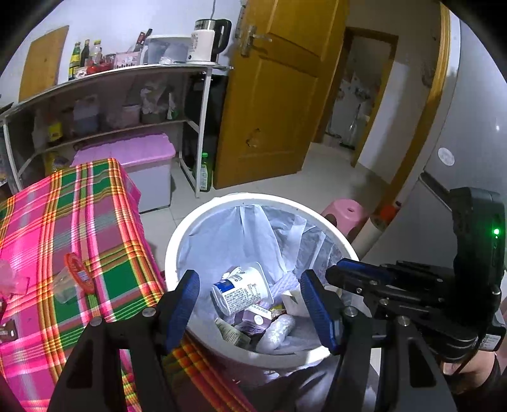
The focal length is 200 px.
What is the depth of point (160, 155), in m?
0.743
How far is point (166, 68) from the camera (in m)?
0.554
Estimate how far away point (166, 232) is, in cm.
85.8
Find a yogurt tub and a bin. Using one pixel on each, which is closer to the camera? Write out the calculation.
Yogurt tub: at (242, 290), depth ≈ 23.2 cm
Bin: at (177, 250), depth ≈ 19.8 cm
Compare the depths: 19.8 < 23.2
Answer: bin
